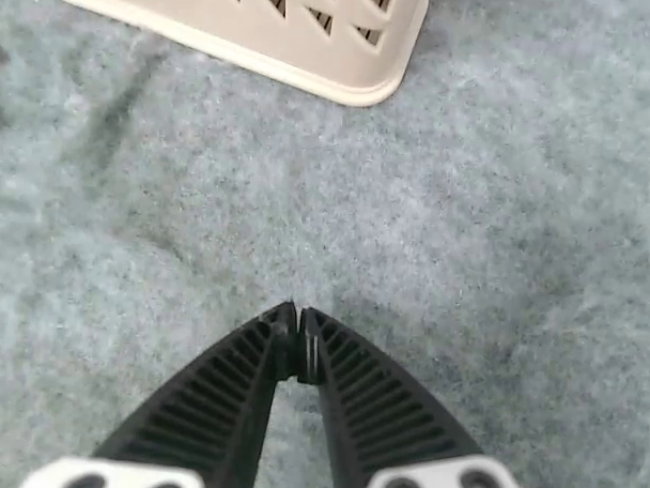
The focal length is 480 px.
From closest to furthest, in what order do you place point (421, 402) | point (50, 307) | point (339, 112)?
point (421, 402)
point (50, 307)
point (339, 112)

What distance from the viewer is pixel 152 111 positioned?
0.175 m

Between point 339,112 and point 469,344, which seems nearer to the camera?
point 469,344

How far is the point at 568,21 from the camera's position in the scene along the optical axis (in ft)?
0.659

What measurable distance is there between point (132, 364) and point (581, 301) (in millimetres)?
149

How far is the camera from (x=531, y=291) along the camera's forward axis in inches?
6.51

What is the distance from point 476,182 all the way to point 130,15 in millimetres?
142

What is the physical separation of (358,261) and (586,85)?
0.120 m

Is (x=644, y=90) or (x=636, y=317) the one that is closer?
(x=636, y=317)

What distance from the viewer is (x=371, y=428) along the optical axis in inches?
3.44

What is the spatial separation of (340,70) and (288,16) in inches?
1.00

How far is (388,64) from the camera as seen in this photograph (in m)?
0.172

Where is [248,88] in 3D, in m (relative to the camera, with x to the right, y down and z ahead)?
(-0.028, -0.058, 0.180)

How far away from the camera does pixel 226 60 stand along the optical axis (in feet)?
0.600

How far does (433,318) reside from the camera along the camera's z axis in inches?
6.33

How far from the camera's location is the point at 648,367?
16.0cm

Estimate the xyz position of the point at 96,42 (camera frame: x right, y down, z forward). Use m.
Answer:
(-0.085, -0.075, 0.181)

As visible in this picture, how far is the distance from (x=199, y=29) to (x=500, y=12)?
4.83 inches

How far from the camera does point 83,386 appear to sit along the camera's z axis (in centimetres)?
14.6

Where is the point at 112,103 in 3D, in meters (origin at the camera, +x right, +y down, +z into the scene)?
(-0.076, -0.050, 0.174)

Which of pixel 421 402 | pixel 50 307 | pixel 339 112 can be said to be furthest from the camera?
pixel 339 112

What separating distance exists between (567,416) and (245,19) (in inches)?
6.59

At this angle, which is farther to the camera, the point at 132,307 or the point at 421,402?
the point at 132,307
